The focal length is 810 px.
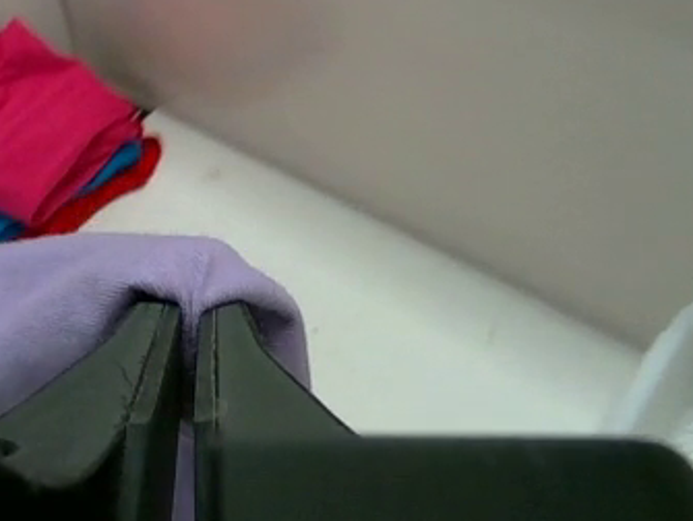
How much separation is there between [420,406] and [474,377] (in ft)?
0.206

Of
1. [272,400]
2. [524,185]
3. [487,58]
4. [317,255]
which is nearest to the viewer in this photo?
[272,400]

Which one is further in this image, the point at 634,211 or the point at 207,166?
the point at 207,166

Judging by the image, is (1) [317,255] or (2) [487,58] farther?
(1) [317,255]

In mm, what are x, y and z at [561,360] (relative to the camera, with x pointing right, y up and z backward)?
(202, -94, -815)

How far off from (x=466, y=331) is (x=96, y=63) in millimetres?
616

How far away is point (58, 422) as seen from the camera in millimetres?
82

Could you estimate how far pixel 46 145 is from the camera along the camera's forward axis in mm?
895

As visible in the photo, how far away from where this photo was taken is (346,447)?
37 mm

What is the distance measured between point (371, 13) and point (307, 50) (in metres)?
0.101

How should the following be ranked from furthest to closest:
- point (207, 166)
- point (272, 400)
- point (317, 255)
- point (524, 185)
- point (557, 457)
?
point (207, 166) > point (317, 255) > point (524, 185) > point (272, 400) > point (557, 457)

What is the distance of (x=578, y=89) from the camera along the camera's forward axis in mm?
682

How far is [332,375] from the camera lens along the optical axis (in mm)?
796

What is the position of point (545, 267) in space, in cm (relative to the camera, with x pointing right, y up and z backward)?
(19.3, -0.6, -83.7)

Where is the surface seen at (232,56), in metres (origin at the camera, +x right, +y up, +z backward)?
(-0.128, 0.229, -0.893)

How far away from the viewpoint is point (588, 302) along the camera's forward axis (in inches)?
32.73

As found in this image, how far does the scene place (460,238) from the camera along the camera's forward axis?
34.47 inches

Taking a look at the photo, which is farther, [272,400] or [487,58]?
[487,58]

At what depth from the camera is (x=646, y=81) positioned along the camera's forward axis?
0.645 metres

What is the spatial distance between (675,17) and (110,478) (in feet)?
2.037

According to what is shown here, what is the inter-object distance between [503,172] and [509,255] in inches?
4.08

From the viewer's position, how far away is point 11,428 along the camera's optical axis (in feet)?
0.260

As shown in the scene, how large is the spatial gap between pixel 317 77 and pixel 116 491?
0.800 metres
